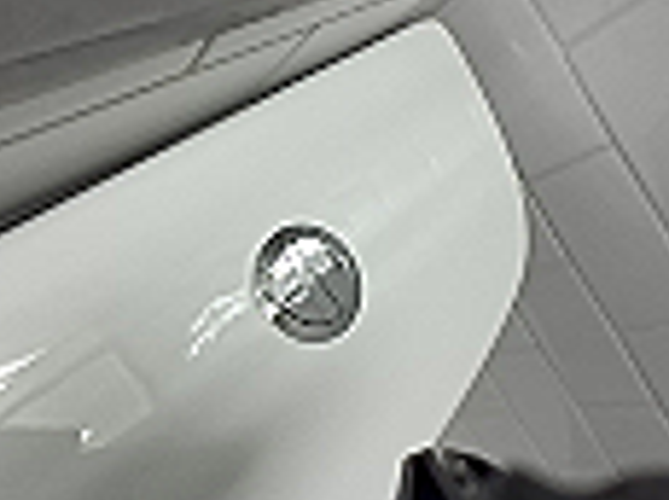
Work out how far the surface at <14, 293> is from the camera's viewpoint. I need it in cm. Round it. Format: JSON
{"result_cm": 18}
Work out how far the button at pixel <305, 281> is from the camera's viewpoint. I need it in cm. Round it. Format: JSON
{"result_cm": 25}
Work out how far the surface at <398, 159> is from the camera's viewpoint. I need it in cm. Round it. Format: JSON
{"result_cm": 31}
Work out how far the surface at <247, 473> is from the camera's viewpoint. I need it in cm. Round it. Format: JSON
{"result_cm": 21}
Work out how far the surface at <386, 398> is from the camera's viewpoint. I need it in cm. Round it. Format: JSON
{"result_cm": 25}
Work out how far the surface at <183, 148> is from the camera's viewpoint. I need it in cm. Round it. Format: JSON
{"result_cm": 23}
